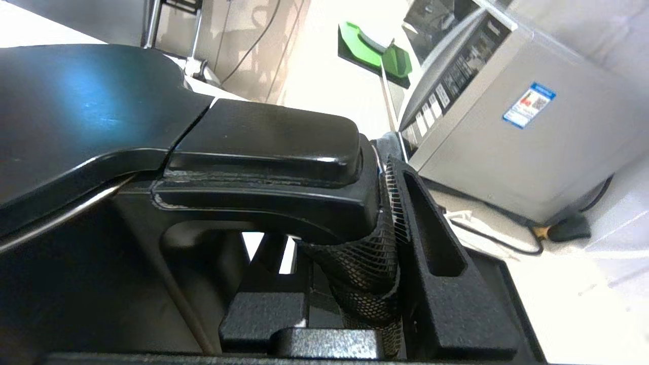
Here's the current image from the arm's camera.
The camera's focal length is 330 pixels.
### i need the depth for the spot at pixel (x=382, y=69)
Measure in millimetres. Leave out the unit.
925

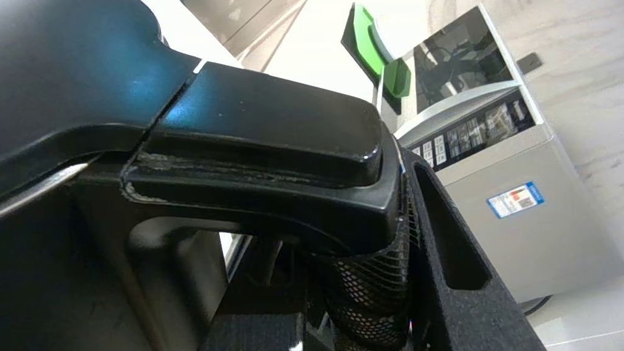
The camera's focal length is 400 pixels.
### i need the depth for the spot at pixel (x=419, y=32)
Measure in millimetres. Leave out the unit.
1617

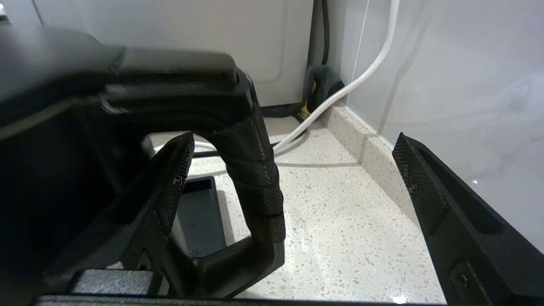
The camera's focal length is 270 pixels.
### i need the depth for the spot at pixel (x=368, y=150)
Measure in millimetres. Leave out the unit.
336

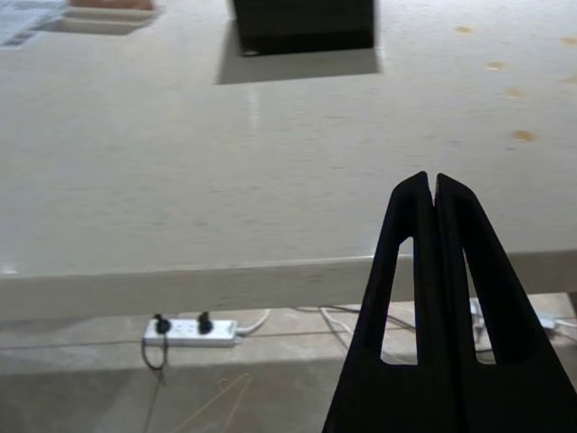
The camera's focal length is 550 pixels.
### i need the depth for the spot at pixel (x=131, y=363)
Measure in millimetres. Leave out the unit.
1372

